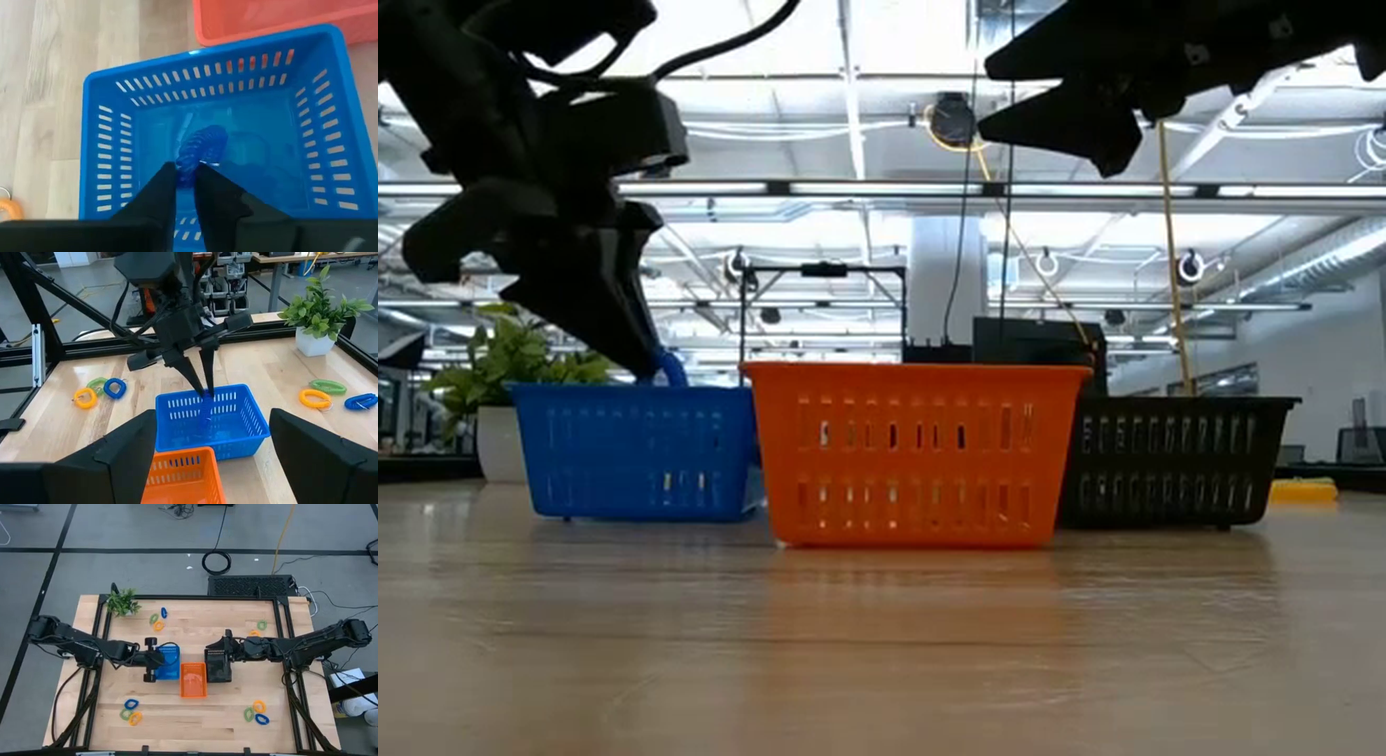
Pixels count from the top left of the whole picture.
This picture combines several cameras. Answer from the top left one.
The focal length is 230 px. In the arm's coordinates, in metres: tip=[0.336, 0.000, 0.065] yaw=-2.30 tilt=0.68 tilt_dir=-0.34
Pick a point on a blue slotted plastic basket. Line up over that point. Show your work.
Blue slotted plastic basket: pixel (102, 142)
Spot straight below the gripper: (201, 178)
Gap right in the image ~ -0.063 m
Gap up in the image ~ 0.023 m
Image right, in the arm's axes = (cos(yaw), sin(yaw)) = (cos(-2.30), sin(-2.30)) = (-0.666, -0.746)
Image up, in the arm's axes = (-sin(yaw), cos(yaw)) = (0.746, -0.666)
Move = gap right * image right + gap up * image up = -0.063 * (-0.666, -0.746) + 0.023 * (0.746, -0.666) = (0.059, 0.032) m
New position = tip + move = (0.336, 0.000) + (0.059, 0.032) = (0.395, 0.032) m
Distance to move = sqrt(0.059**2 + 0.032**2) = 0.067 m
Already lined up (within 0.02 m)? 0.067 >= 0.02, so no
